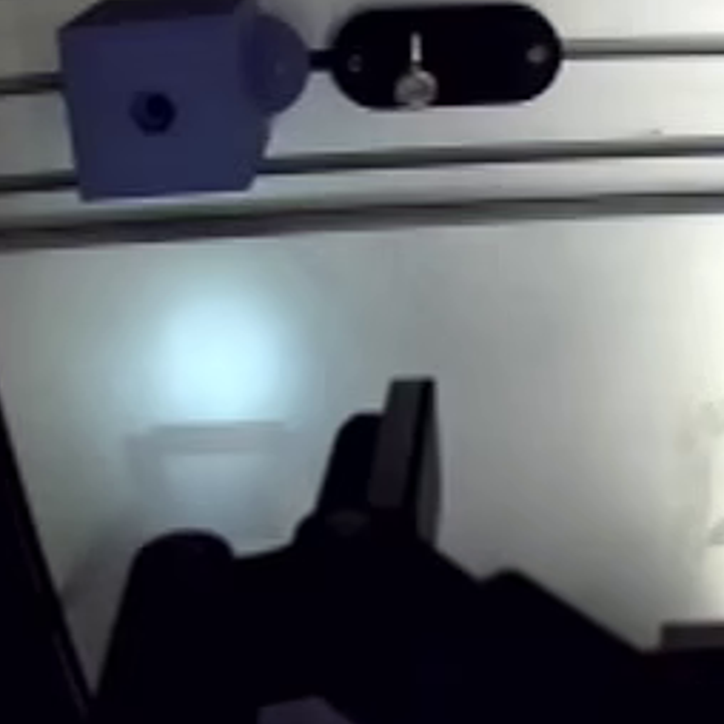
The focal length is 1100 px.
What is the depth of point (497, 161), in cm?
52.2
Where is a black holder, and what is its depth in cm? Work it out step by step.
Position in the image: (477, 52)
Opposite edges: (317, 62), (562, 50)
Span in pixels = √((562 - 317)² + (62 - 50)²) = 245 px
True span ≈ 11.1 cm
Depth = focal length × true span / span in pixels = 1100 × 11.1 / 245 = 49.8 cm
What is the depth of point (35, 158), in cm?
49.8
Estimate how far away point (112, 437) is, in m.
0.551
